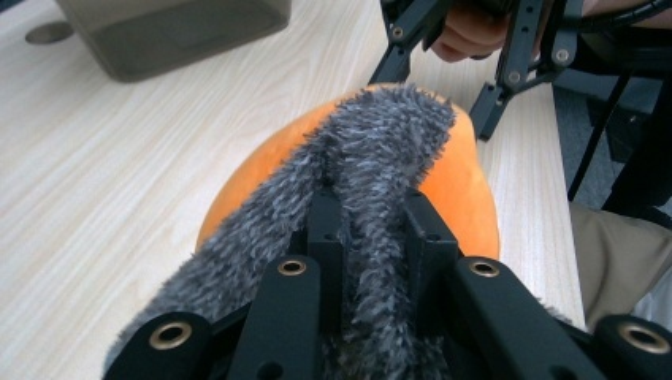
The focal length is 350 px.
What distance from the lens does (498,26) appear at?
21.3cm

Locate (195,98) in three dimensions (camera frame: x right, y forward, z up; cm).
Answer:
(-12.4, 30.4, 8.1)

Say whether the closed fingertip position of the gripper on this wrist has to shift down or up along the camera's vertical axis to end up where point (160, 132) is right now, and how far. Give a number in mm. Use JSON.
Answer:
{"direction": "up", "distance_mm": 55}

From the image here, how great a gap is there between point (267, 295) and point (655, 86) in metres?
1.66

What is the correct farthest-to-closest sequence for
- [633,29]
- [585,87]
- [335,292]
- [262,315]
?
[585,87], [633,29], [335,292], [262,315]

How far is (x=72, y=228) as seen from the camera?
0.735 ft

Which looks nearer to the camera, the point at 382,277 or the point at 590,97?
the point at 382,277

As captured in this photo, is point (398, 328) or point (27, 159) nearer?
point (398, 328)

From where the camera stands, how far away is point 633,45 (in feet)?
0.94

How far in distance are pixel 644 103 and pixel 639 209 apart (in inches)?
44.68

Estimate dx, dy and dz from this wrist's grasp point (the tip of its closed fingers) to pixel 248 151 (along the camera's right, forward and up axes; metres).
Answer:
(-0.078, 0.155, 0.038)

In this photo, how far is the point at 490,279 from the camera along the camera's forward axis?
0.222ft

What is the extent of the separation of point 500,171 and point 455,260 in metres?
0.21

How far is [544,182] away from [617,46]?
14.8cm

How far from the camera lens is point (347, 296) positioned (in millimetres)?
80

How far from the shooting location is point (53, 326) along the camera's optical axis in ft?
0.61

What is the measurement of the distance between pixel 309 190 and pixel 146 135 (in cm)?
23.7

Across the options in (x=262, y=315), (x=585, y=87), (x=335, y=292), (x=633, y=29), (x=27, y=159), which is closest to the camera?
(x=262, y=315)

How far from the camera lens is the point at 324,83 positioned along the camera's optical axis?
32.1 cm

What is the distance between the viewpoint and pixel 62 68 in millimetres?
327

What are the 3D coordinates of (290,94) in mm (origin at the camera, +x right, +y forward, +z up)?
(-41, 310, 87)

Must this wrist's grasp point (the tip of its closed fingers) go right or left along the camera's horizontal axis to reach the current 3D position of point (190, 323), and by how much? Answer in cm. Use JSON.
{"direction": "left", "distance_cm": 3.5}

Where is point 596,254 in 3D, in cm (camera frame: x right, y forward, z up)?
(25.0, 32.6, -6.1)

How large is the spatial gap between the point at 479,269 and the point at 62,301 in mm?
229

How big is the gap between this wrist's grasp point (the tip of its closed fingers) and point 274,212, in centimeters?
3.6

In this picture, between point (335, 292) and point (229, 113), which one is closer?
point (335, 292)

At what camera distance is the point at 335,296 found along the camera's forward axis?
78mm
